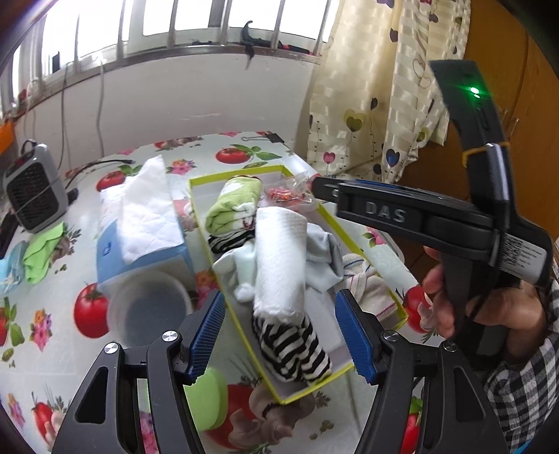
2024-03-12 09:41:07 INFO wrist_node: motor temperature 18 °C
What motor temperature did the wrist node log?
18 °C
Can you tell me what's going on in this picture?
A black robotic gripper, with a person's hand beside it, is held over a table where a tray is filled with rolled and bundled cloths.
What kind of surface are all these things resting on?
They are on a table covered with a cloth printed with fruit and flowers.
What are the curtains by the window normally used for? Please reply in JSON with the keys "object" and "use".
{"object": "curtains", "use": "covering a window to block light and give privacy"}
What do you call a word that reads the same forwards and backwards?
A palindrome
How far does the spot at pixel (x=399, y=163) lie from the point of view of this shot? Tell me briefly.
The depth of the spot at pixel (x=399, y=163) is 19.1 inches.
